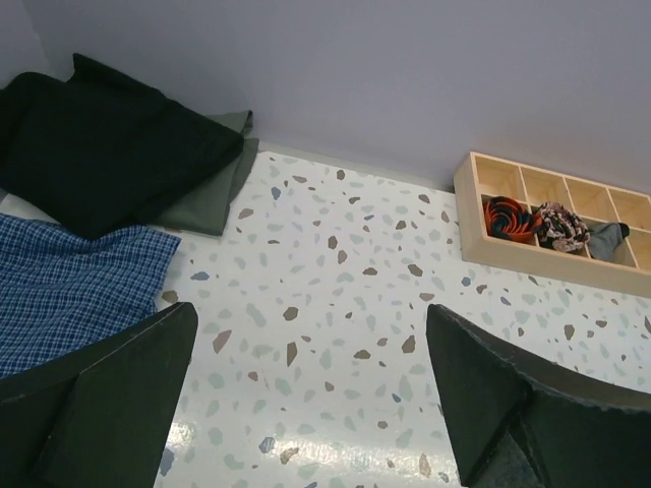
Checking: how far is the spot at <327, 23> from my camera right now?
45.6 centimetres

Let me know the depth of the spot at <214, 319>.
42.2 centimetres

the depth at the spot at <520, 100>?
51.1 centimetres

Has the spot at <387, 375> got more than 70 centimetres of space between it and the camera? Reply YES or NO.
NO

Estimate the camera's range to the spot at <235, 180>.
51.4 centimetres

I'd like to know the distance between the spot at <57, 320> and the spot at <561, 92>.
61.8 centimetres

